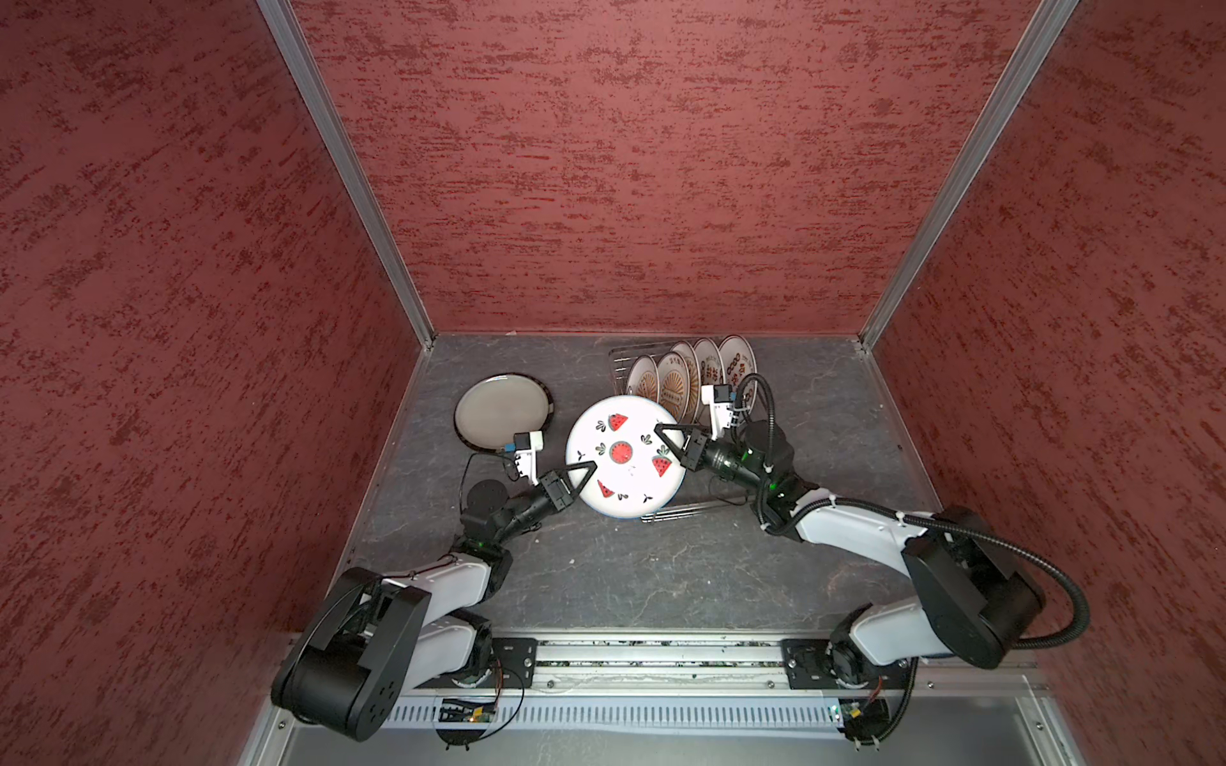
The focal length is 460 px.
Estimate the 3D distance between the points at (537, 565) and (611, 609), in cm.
15.8
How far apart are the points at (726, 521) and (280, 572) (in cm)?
77.7
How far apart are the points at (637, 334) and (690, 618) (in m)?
0.725
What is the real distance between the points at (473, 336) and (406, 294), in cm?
19.0
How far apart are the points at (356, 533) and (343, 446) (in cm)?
18.5
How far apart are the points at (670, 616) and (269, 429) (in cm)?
72.2
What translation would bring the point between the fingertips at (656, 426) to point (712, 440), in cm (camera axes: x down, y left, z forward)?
1.7, -8.6, -6.0
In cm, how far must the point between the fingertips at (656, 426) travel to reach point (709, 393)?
11.2
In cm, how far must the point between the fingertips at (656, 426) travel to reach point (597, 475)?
13.2
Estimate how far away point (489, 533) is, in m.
0.656
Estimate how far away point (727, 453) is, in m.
0.730
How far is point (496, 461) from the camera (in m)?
0.999
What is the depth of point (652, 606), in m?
0.816
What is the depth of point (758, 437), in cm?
66.0
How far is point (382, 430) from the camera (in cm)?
107.7
